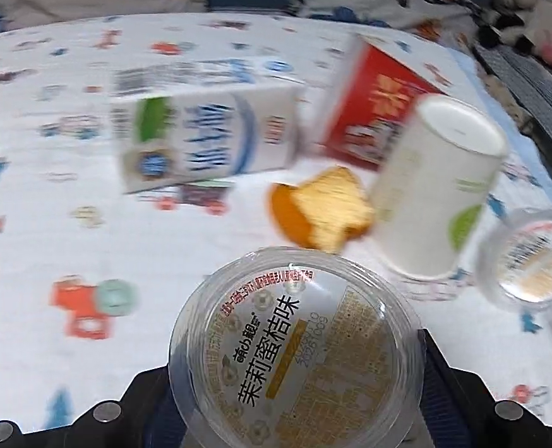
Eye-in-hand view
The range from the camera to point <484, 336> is 0.186 m.
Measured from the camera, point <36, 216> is 0.204 m away.
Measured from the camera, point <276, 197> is 0.201 m away.
